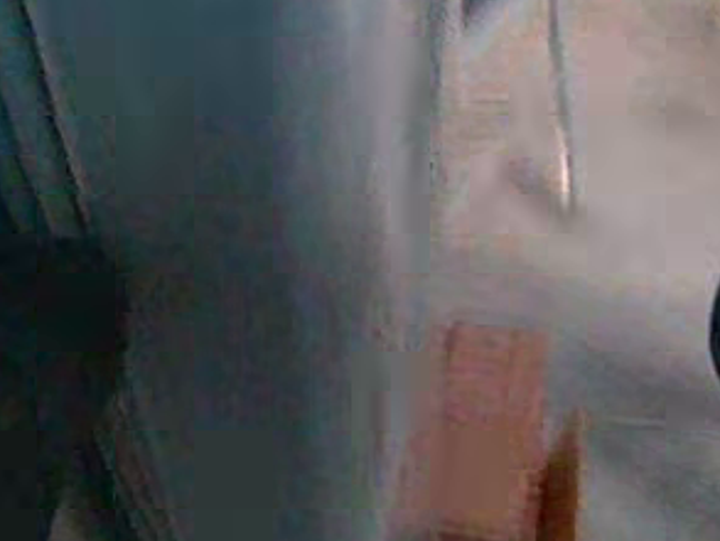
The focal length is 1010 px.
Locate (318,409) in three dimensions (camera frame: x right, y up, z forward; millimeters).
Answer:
(-5, -15, 111)

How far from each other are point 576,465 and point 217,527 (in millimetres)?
821

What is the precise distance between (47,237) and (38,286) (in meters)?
0.01

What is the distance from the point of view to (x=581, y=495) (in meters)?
0.96

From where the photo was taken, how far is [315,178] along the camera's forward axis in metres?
0.09

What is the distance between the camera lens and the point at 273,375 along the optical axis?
10.7 centimetres

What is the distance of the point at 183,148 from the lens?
0.09 metres

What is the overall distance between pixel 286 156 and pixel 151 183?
1.3cm

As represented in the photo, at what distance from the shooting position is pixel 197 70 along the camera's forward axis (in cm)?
8.2

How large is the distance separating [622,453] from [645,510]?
6.3cm

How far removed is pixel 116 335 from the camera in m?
0.10

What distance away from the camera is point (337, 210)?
0.314 ft

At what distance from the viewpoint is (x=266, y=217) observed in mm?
93

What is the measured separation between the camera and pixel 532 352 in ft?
2.82

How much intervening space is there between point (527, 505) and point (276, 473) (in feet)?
2.24

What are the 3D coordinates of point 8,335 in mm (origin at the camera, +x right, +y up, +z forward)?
(-27, -5, 77)

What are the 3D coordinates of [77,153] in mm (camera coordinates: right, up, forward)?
(-25, 10, 89)
